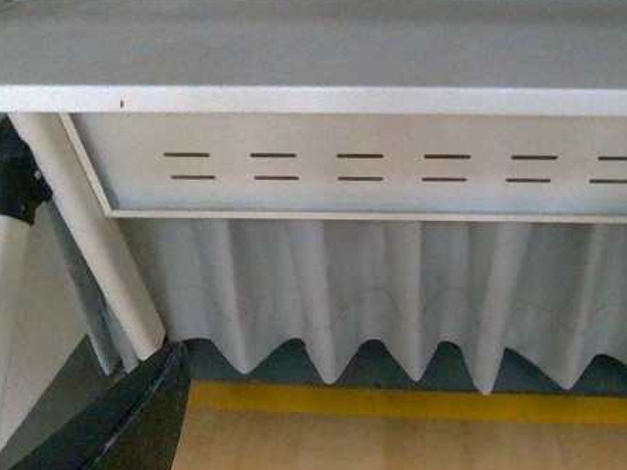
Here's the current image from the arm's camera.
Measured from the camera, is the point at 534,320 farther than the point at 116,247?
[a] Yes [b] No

[a]

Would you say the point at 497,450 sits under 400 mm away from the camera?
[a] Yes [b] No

[b]

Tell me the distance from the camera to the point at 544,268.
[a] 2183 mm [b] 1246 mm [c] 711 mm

[c]

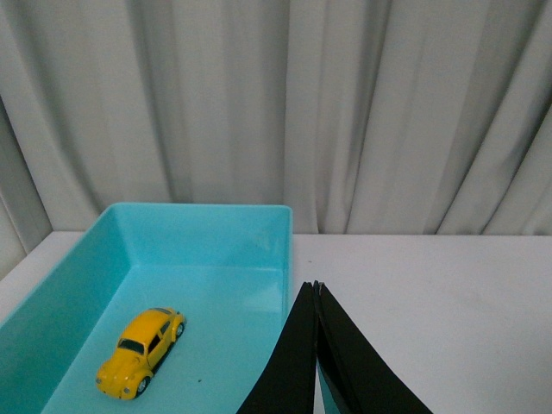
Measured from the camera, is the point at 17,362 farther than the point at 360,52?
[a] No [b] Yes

[a]

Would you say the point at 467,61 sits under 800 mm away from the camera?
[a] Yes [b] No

[a]

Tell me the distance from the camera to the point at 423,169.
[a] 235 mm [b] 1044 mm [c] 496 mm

[c]

